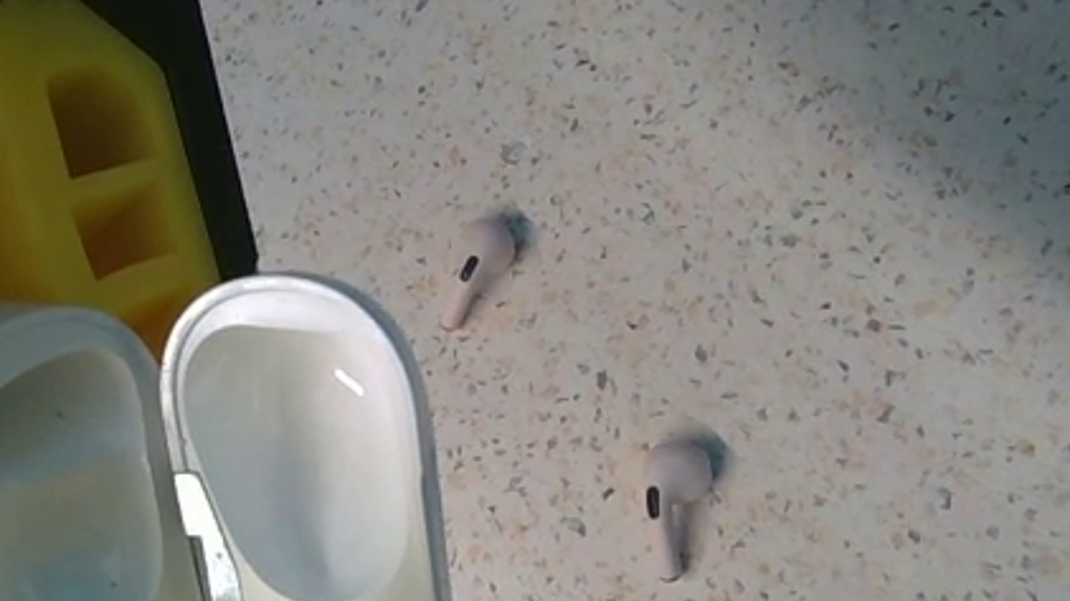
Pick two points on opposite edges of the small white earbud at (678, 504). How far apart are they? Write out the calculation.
Physical span ≈ 3.3 cm
Endpoints: (678, 442), (678, 579)
Span in pixels = 579 - 442 = 137 px
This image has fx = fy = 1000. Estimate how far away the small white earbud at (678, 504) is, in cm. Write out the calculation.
Depth = focal length · physical span / span in pixels = 1000 · 3.3 / 137 = 24.1 cm
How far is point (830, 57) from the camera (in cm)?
24.9
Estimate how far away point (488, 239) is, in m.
0.272
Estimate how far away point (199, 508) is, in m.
0.088
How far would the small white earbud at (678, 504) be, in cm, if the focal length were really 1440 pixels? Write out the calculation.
Depth = focal length · physical span / span in pixels = 1440 · 3.3 / 137 = 34.7 cm
